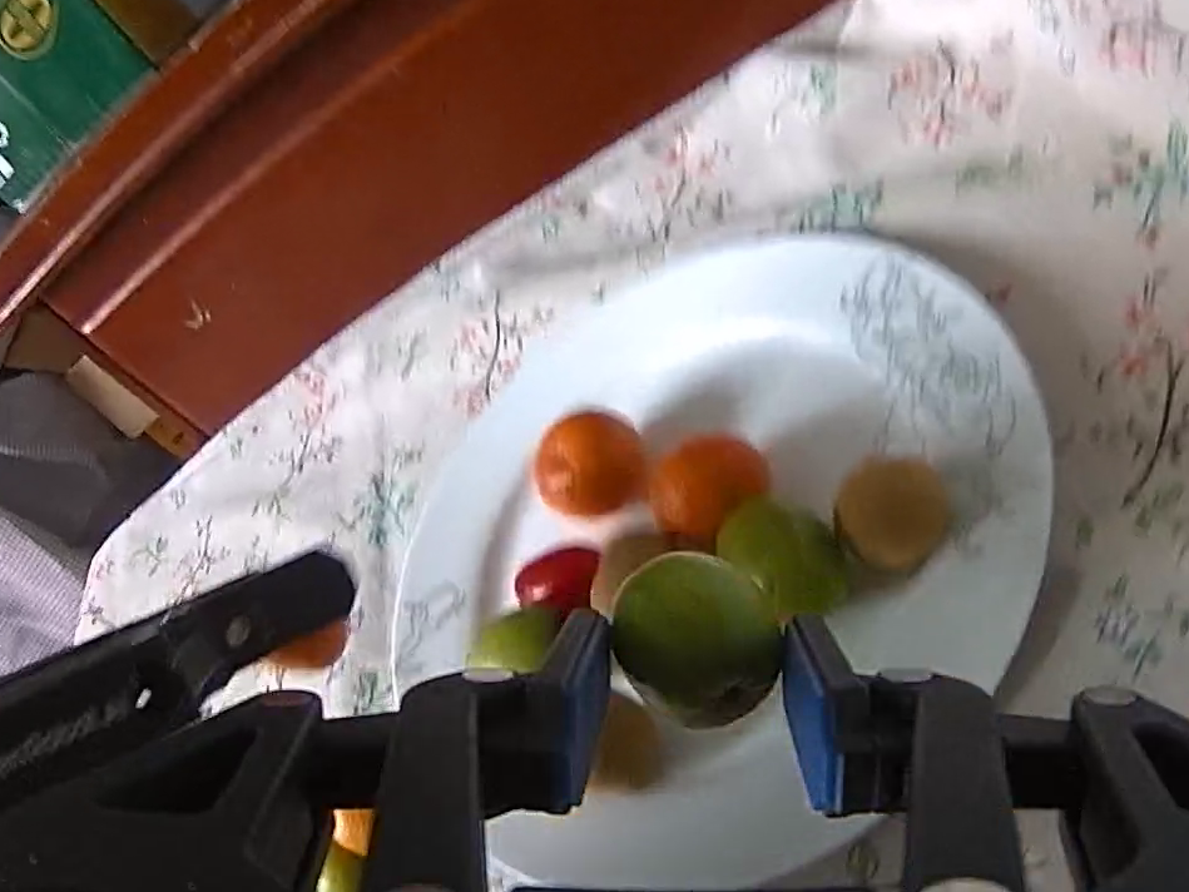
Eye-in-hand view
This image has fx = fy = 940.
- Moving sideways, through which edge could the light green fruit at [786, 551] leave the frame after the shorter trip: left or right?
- right
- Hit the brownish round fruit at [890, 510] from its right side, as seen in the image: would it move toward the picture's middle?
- yes
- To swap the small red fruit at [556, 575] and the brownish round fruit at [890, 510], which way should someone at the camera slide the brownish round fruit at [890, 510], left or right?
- left
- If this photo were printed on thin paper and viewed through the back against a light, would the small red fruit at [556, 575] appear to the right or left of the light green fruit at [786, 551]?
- right
